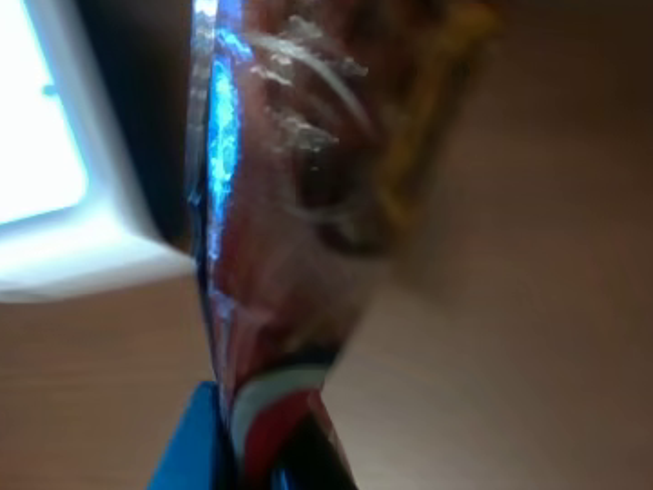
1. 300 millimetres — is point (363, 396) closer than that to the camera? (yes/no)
Yes.
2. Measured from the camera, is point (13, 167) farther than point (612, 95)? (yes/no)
No.
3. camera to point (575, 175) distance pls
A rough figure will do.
213 millimetres.
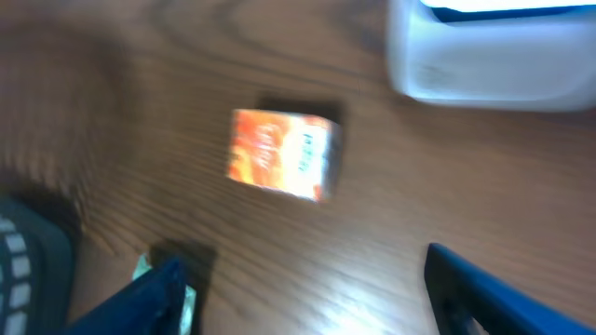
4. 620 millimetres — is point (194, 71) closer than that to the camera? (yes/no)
Yes.
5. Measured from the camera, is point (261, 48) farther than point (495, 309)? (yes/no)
Yes.
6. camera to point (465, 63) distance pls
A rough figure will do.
140 millimetres.
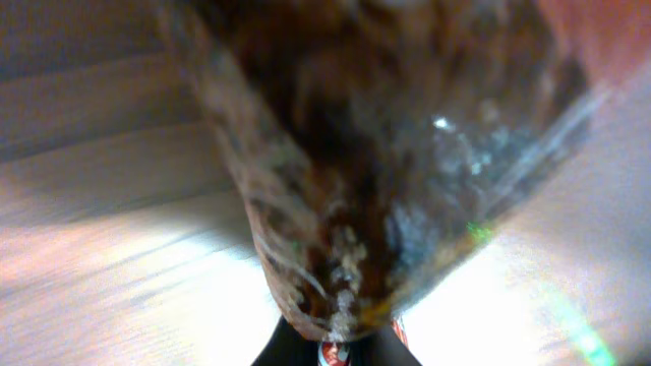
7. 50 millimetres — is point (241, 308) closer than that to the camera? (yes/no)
No.
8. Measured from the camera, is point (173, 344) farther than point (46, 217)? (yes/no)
Yes.
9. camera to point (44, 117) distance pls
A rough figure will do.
55 millimetres.
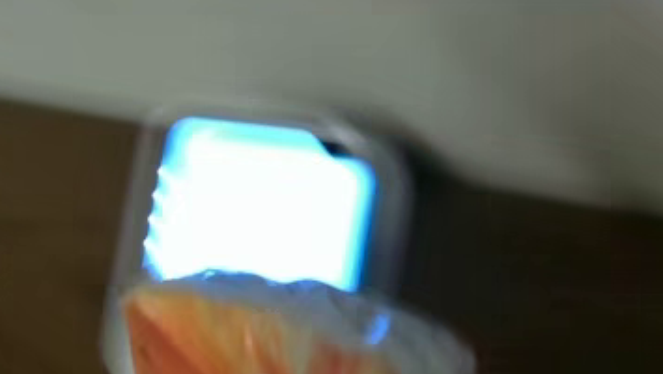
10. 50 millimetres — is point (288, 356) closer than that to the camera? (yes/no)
No.
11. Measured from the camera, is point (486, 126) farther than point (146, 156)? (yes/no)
No.
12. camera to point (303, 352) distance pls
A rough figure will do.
89 millimetres.
